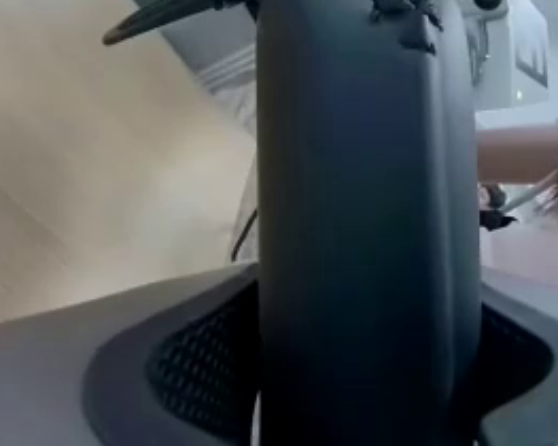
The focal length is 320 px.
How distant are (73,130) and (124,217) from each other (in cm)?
9.2

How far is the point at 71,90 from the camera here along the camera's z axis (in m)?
0.279

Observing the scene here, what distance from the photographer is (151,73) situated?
14.98 inches

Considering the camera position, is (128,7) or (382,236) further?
(128,7)

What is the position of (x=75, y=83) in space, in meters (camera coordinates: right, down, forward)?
(-0.210, -0.122, 0.284)

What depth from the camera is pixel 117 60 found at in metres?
0.336

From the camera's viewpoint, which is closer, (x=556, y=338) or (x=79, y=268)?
(x=556, y=338)

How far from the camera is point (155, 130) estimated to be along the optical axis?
1.197ft

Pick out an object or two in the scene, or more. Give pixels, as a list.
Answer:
- case (365,272)

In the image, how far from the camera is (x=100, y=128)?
0.989 ft

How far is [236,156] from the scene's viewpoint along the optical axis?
48.2 centimetres

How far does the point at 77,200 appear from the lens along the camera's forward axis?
0.267 meters

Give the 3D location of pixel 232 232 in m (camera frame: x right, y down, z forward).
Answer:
(-0.058, 0.013, 0.420)

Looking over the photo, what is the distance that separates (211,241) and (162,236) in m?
0.066

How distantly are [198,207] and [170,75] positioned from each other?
18.8cm

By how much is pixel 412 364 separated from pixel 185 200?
0.340 m

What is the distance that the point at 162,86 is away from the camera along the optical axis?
15.44 inches

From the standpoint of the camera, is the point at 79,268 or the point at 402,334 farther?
the point at 79,268
